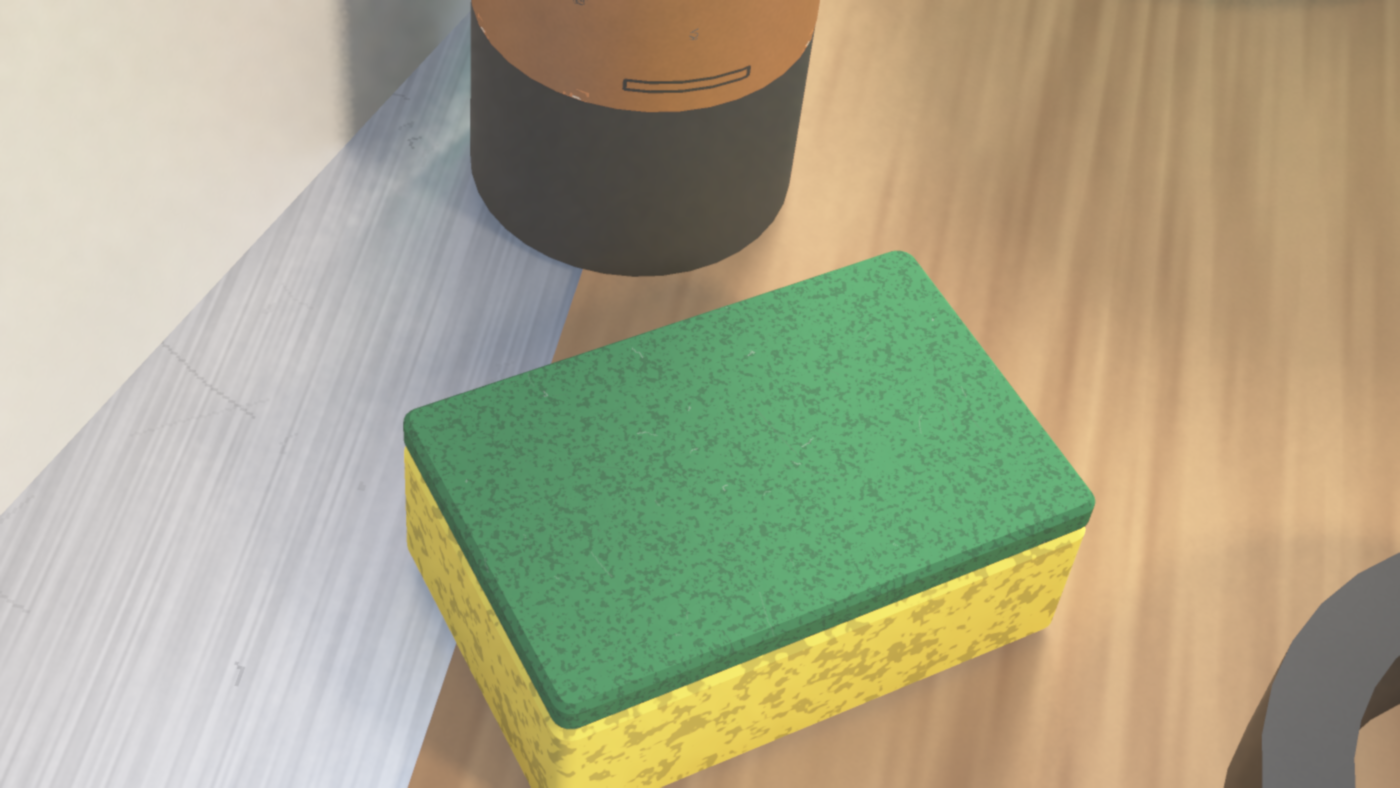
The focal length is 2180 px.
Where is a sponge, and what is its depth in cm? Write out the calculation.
Position in the image: (737, 525)
Endpoints: (451, 633), (1020, 398)
Apparent size = sqrt((1020 - 451)^2 + (633 - 398)^2) = 616 px
True size: about 9.3 cm
Depth = focal length * true size / apparent size = 2180 * 9.3 / 616 = 32.9 cm
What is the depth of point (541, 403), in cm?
32.4
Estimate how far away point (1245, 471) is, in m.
0.371
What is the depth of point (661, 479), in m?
0.317
